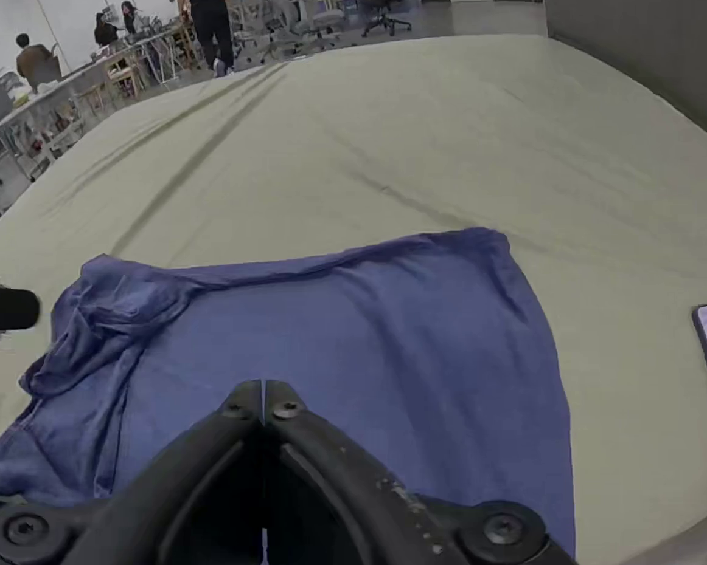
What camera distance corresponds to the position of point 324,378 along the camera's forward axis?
0.963ft

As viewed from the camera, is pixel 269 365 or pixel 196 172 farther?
pixel 196 172

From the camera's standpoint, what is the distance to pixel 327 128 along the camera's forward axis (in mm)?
620

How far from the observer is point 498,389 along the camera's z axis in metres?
0.269

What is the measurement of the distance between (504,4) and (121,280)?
7.191 m

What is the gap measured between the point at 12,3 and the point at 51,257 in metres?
10.062

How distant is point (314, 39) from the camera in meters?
3.002

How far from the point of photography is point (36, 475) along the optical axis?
210 mm

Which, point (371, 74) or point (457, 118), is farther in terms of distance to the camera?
point (371, 74)

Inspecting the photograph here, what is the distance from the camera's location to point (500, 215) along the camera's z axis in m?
0.399

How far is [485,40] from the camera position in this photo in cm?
99.7

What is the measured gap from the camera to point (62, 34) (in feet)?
14.368

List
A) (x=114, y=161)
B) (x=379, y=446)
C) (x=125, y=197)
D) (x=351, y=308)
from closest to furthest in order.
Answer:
(x=379, y=446) → (x=351, y=308) → (x=125, y=197) → (x=114, y=161)

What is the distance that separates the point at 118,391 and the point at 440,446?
12.10 inches

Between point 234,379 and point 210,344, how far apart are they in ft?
0.168

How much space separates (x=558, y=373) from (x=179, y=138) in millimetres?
878

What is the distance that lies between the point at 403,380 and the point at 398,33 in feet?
13.914

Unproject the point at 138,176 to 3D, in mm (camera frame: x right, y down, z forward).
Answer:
(-463, -227, 622)

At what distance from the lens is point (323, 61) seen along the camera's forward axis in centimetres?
101.5

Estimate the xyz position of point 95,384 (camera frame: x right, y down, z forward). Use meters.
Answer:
(-0.265, 0.121, 0.288)

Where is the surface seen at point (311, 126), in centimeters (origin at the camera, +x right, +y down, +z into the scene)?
(-7.5, -31.1, 63.7)

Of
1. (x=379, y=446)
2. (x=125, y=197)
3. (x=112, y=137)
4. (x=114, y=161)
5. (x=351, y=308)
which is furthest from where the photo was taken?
(x=112, y=137)
